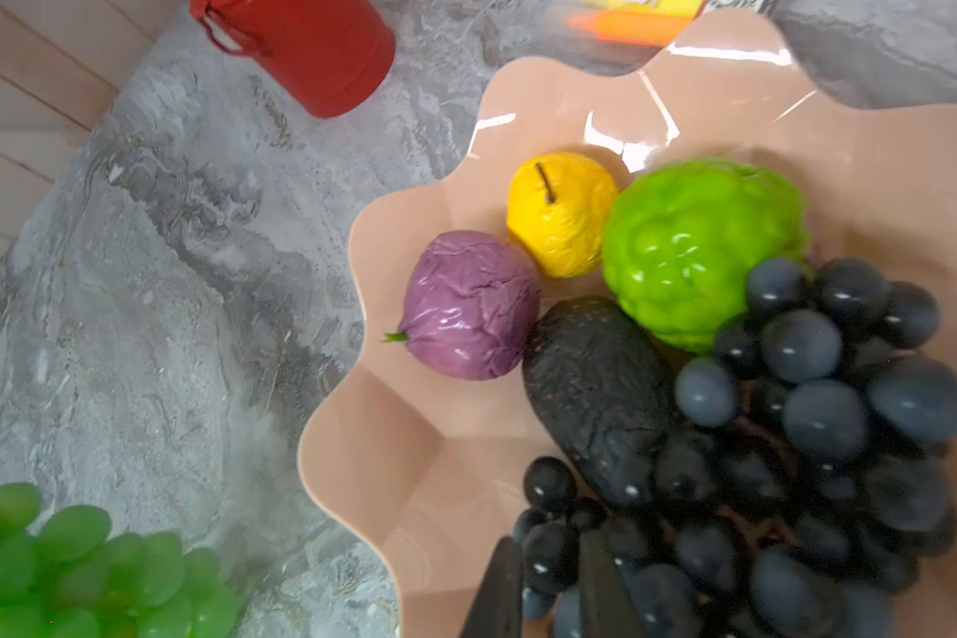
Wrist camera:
Query: What's the actual width across the purple ball at (x=471, y=307) (cm)? A rough figure will do.
Result: 5
Query: What is the Euclidean distance between the dark avocado at (x=595, y=371) and the peach fruit bowl at (x=418, y=445) (cm)? A rough figure will do.
Result: 9
Query: For this image, determine the depth of the purple ball at (x=471, y=307). Give it in cm. A rough figure will do.
Result: 18
